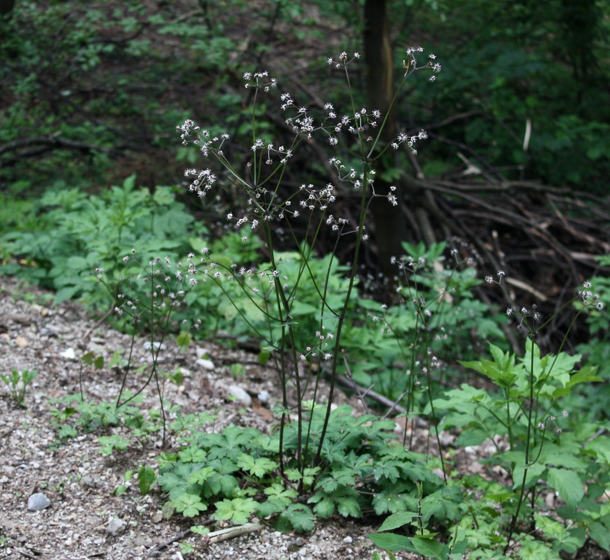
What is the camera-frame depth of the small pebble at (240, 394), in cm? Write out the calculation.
Edge pixels: (227, 389), (251, 400)
Actual size across the line of sight ≈ 15.3 cm
Apparent size = √((251 − 227)² + (400 − 389)²) = 26 px
Focal length ≈ 620 px
Depth = focal length × actual size / apparent size = 620 × 15.3 / 26 = 364.8 cm
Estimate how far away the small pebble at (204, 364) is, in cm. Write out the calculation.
Edge pixels: (196, 360), (214, 367)
Actual size across the line of sight ≈ 12.3 cm
Apparent size = √((214 − 196)² + (367 − 360)²) = 19 px
Depth = focal length × actual size / apparent size = 620 × 12.3 / 19 = 401.4 cm
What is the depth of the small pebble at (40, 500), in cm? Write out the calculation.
Edge pixels: (27, 502), (50, 502)
Actual size across the line of sight ≈ 8.8 cm
Apparent size = 50 − 27 = 23 px
Depth = focal length × actual size / apparent size = 620 × 8.8 / 23 = 237.2 cm
